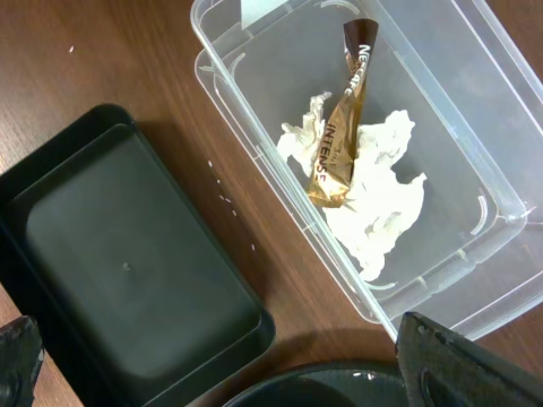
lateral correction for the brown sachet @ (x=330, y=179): right
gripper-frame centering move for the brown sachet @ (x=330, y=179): 9.8 centimeters right, 5.3 centimeters down
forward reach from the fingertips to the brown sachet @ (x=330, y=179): 23.8 centimeters
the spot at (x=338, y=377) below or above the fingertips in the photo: below
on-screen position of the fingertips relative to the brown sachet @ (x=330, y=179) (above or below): below
